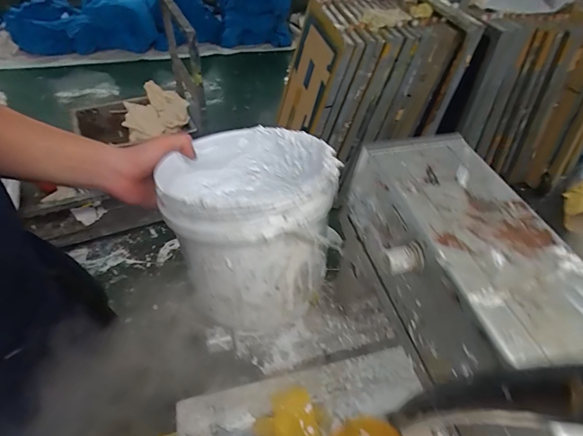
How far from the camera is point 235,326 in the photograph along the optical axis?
0.49 metres

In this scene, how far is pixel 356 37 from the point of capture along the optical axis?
4.580 feet

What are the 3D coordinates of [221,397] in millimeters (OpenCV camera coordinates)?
(-84, 218, 449)

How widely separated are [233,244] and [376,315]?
0.802 feet

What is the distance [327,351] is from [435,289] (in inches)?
10.22

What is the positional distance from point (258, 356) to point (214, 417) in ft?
0.28

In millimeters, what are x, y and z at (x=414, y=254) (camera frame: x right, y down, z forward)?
(101, 30, 304)

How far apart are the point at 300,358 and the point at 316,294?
89mm

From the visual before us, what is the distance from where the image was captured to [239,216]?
14.91 inches

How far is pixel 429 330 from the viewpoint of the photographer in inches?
12.20

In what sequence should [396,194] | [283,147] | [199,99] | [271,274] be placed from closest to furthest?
[396,194] < [271,274] < [283,147] < [199,99]

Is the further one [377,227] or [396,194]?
[377,227]

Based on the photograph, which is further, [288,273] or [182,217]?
[288,273]

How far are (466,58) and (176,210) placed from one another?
4.456 ft

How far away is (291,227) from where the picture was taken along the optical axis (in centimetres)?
39.3

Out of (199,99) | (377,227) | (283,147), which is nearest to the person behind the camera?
(377,227)

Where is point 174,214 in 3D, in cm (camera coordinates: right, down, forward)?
(-12.8, -0.4, 40.5)

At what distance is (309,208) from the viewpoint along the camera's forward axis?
40.4cm

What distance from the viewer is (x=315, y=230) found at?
1.384ft

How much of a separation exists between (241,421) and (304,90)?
1593 mm

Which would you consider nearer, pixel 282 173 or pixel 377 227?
pixel 377 227

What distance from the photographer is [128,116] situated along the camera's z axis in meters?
1.73

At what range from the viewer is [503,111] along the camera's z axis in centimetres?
160.1
